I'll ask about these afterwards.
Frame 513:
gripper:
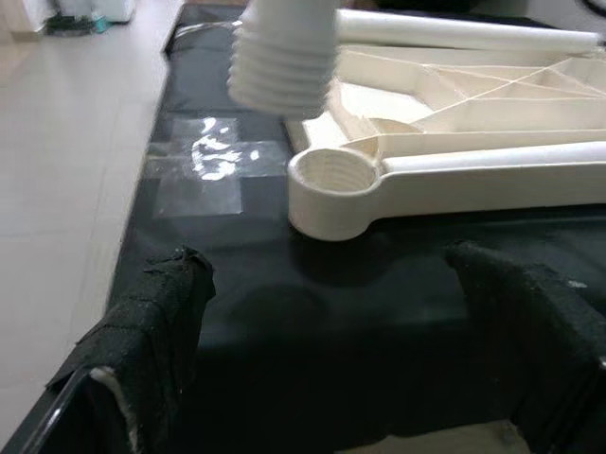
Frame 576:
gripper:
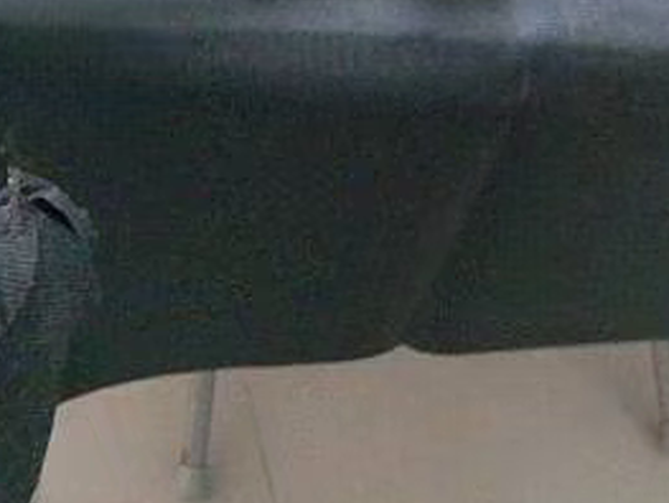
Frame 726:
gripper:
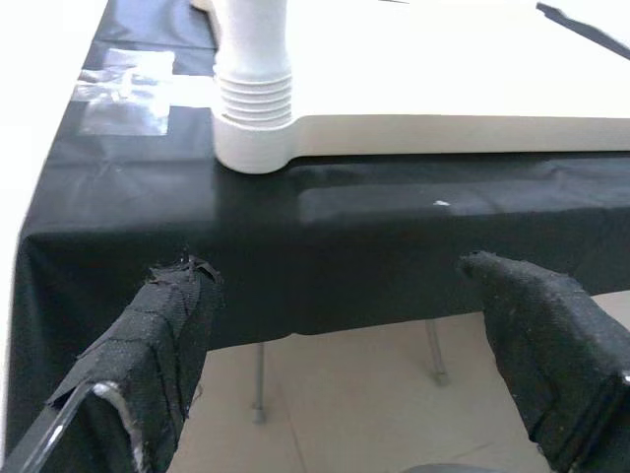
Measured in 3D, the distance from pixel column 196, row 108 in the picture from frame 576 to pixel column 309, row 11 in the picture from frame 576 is 3.1 cm.
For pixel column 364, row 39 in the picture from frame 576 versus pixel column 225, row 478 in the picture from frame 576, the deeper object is pixel column 225, row 478 in the picture from frame 576.
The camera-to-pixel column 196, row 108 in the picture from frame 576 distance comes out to 21.3 cm.
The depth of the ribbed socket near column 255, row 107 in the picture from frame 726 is 24.4 cm.
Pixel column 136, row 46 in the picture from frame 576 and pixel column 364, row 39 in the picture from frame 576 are 4.7 cm apart.
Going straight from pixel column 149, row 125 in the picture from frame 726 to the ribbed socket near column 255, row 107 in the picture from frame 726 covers 10.9 cm.
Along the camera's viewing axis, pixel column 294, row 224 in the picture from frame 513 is 25.2 cm out.
